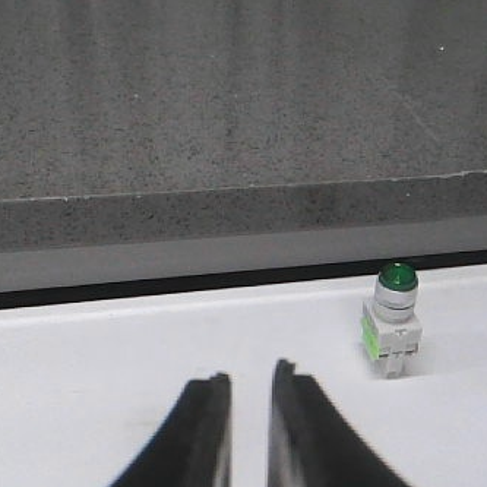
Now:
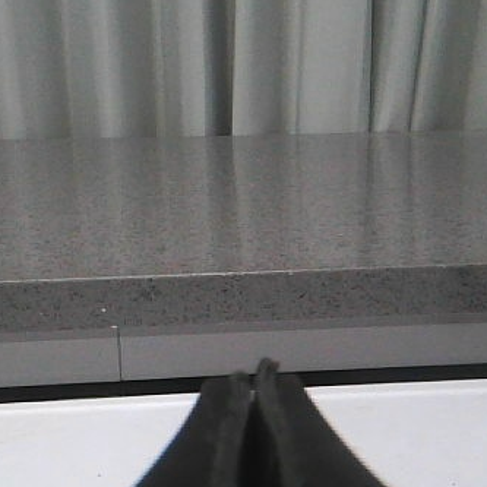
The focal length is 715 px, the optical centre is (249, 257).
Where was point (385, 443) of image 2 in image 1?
[229, 363]
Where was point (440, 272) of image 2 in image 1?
[290, 191]
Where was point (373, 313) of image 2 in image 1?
[223, 230]
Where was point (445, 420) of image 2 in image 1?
[287, 333]
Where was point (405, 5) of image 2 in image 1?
out of view
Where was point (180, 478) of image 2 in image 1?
on the gripper
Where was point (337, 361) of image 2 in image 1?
[188, 270]
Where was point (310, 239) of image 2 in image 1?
[161, 140]
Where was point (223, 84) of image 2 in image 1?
out of view
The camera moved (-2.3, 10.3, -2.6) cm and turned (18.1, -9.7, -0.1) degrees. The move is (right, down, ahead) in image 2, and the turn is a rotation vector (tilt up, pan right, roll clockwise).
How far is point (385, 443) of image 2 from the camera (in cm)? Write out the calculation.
Same point in image 1: (229, 363)
Lens distortion: small
Without the rotation = (229, 363) rotated by (-18.1, 9.7, 0.1) degrees = (356, 617)
Parallax in y = 617 - 443 = 174 px
Pixels from centre = 617 - 257 = 360 px
Depth = (focal length * move down - pixels from centre * move ahead) / parallax = (715 * 10.3 - 360 * (-2.6)) / 174 = (7364.5 - (-936)) / 174 = 8300.5 / 174 = 47.7 cm
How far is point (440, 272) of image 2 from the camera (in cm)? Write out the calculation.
Same point in image 1: (290, 191)
Lens distortion: small
Without the rotation = (290, 191) rotated by (-18.1, 9.7, 0.1) degrees = (417, 422)
Parallax in y = 422 - 272 = 150 px
Pixels from centre = 422 - 257 = 165 px
Depth = (focal length * move down - pixels from centre * move ahead) / parallax = (715 * 10.3 - 165 * (-2.6)) / 150 = (7364.5 - (-429)) / 150 = 7793.5 / 150 = 52.0 cm
